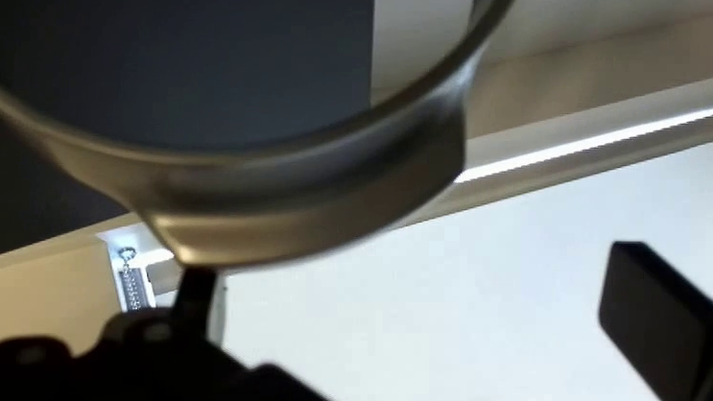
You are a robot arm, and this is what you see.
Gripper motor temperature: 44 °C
(1) closer to camera: pixel (x=379, y=344) or pixel (x=600, y=28)? Reply in plain English.
Solution: When pixel (x=379, y=344) and pixel (x=600, y=28) are compared by distance to the camera, the closer is pixel (x=379, y=344).
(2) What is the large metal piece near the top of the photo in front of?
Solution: It is in front of a dark panel and a pale frame.
(3) Which one's nearer, pixel (x=423, y=346) or the silver arched handle @ (x=285, y=222)? Reply in plain English.
Solution: From the camera's viewpoint, the closer of pixel (x=423, y=346) and the silver arched handle @ (x=285, y=222) is the silver arched handle @ (x=285, y=222).
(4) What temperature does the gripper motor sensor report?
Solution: The gripper motor sensor reports 44 °C.
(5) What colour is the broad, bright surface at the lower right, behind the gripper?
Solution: White
(6) For this image, determine the depth of pixel (x=282, y=168). Answer in millimetres. Reply in plain English.
Solution: Pixel (x=282, y=168) lies at roughly 138 mm from the camera.
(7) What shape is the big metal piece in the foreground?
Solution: Curved, like an arch
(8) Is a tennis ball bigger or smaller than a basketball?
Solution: A tennis ball is smaller than a basketball.
